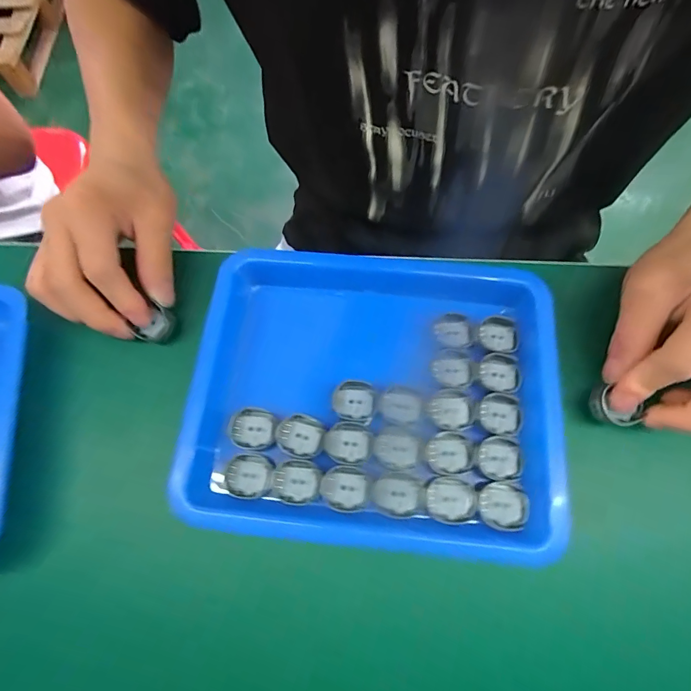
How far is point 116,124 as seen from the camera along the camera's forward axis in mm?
290

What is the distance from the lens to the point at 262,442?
9.56 inches

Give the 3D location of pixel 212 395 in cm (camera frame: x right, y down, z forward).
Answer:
(-8.1, 3.1, 24.1)

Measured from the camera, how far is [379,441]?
241mm

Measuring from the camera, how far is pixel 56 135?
653 millimetres

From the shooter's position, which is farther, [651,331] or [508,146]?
[508,146]

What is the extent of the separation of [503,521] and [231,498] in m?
0.15

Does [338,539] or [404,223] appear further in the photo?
[404,223]

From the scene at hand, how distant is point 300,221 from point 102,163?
0.21 metres

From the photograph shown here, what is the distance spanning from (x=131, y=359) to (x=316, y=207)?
0.769 ft

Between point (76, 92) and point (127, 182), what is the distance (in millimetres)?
1785

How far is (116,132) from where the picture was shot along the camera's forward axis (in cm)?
28.6

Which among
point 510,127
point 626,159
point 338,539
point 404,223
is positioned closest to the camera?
point 338,539

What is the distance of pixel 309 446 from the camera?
0.790 ft

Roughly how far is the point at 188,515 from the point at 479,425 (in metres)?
0.17

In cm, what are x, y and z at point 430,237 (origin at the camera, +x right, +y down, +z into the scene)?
(8.2, -10.4, 38.3)

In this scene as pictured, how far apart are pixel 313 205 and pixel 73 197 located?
232 millimetres

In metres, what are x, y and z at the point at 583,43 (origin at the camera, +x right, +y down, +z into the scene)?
(0.128, -0.163, 0.213)

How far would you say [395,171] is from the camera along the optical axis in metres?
0.33

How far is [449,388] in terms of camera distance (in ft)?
0.83

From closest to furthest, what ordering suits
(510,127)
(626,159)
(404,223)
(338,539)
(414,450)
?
(338,539) < (414,450) < (510,127) < (626,159) < (404,223)

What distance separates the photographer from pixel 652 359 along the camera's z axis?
0.725 feet

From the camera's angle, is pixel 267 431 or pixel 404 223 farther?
pixel 404 223
